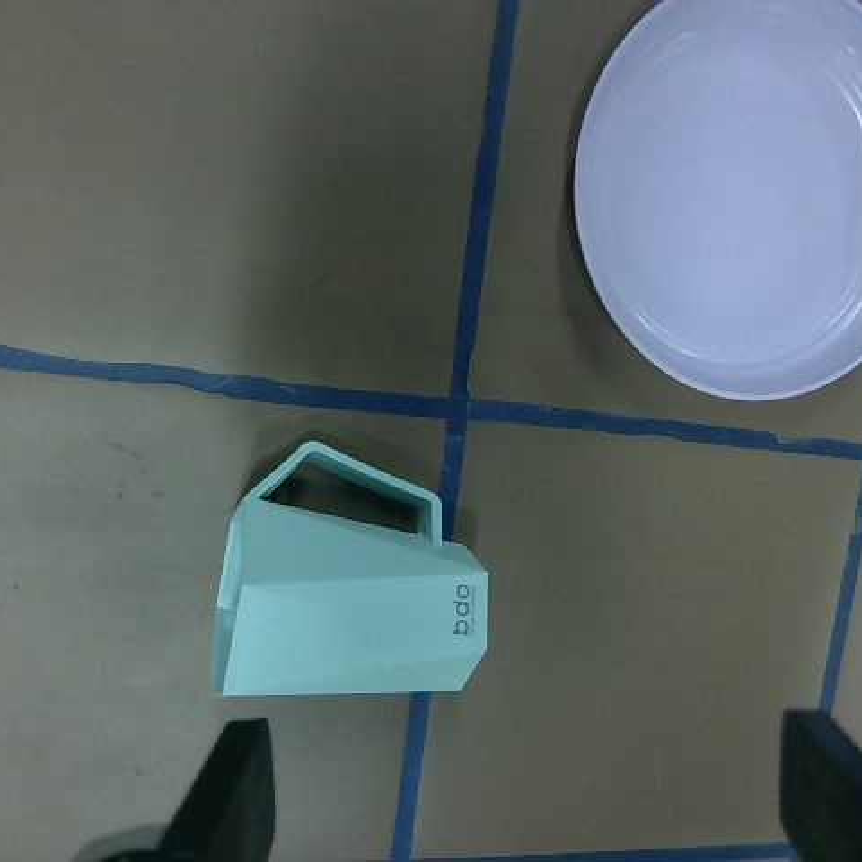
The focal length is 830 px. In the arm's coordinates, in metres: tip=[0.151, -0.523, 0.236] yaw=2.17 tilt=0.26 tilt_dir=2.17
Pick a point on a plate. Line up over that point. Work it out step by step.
Plate: at (762, 166)
Spot straight below the gripper: (364, 517)
Gap right in the picture: about 0.210 m
Gap up in the picture: about 0.158 m
Picture right, in the arm's axes = (cos(yaw), sin(yaw)) = (cos(2.17), sin(2.17)) = (-0.564, 0.826)
Picture up, in the arm's axes = (-sin(yaw), cos(yaw)) = (-0.826, -0.564)
Move = gap right * picture right + gap up * picture up = 0.210 * (-0.564, 0.826) + 0.158 * (-0.826, -0.564) = (-0.249, 0.084) m
Goal = tip + move = (0.151, -0.523) + (-0.249, 0.084) = (-0.098, -0.439) m
Length of the move = sqrt((-0.249)^2 + 0.084^2) = 0.263 m
Lined up before moving (within 0.02 m)? 0.263 >= 0.02, so no
